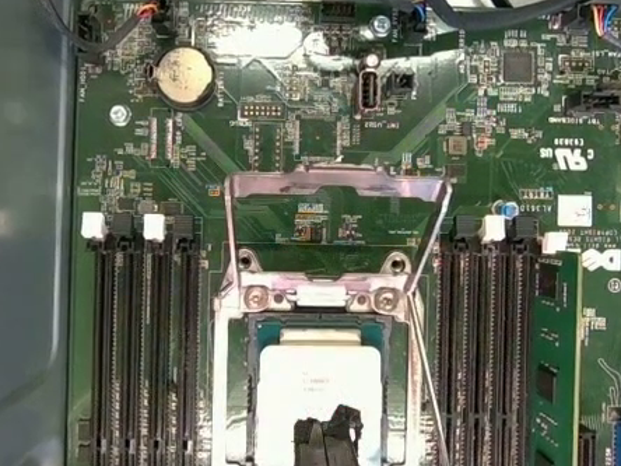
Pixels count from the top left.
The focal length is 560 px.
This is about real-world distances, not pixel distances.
For the log: distance between the spot at pixel x=143, y=454 and the spot at pixel x=386, y=253?
=> about 4.5 inches
Tell me how far into the scene the spot at pixel x=141, y=95 sits, measured from the camera.
=> about 7.8 inches
How far away from the viewer does the spot at pixel x=258, y=375 sit?
=> about 7.8 inches
How far into the scene is the spot at pixel x=520, y=184, counting from the camera?
=> about 8.2 inches
